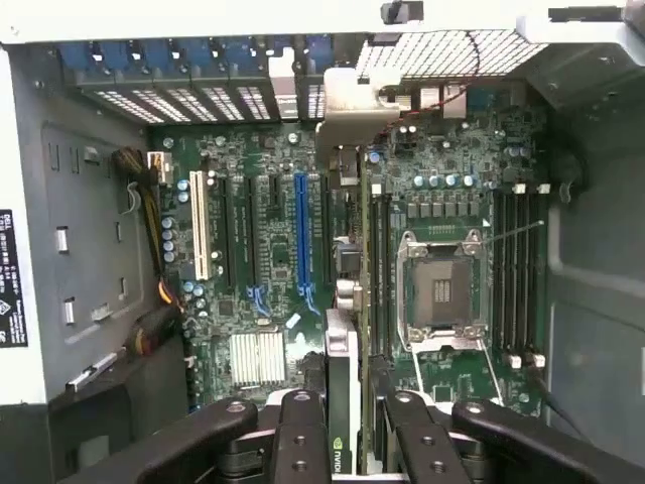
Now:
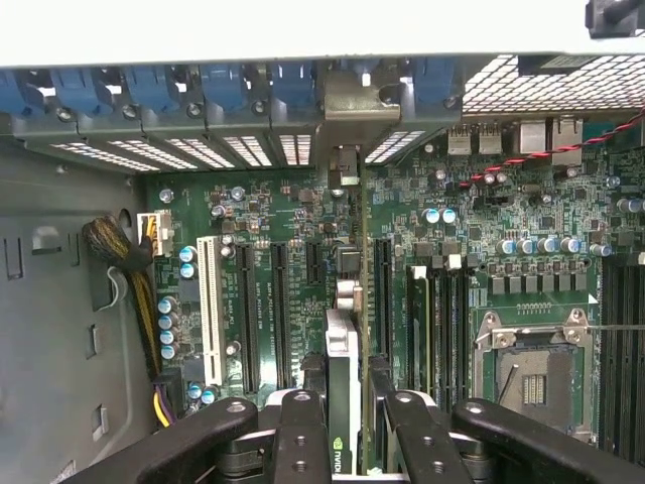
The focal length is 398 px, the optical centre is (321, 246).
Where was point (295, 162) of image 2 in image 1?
[260, 117]
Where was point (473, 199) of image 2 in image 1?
[394, 146]
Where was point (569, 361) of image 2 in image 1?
[468, 269]
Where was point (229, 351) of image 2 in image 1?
[213, 256]
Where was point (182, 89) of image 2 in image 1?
[176, 56]
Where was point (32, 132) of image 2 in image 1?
[87, 82]
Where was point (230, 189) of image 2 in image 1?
[214, 138]
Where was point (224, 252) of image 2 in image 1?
[209, 182]
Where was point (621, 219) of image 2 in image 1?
[507, 162]
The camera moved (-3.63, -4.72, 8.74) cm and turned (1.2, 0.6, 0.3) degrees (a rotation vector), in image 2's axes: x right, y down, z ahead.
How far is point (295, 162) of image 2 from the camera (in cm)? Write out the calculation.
Match in image 1: (260, 117)
Lens distortion: small
Without the rotation = (260, 117) rotated by (-1.2, -0.6, -0.3) degrees = (255, 126)
Shift in x = 255 - 295 = -40 px
Pixels from centre = 255 - 321 = -66 px
Depth = (focal length * move right - pixels from centre * move ahead) / shift = (398 * (-3.63) - (-66) * 8.74) / (-40) = (-1444.74 - (-576.84)) / (-40) = -867.9 / (-40) = 21.7 cm
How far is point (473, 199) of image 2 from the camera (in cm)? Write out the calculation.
Match in image 1: (394, 146)
Lens distortion: small
Without the rotation = (394, 146) rotated by (-1.2, -0.6, -0.3) degrees = (389, 155)
Shift in x = 389 - 473 = -84 px
Pixels from centre = 389 - 321 = 68 px
Depth = (focal length * move right - pixels from centre * move ahead) / shift = (398 * (-3.63) - 68 * 8.74) / (-84) = (-1444.74 - 594.32) / (-84) = -2039.06 / (-84) = 24.3 cm
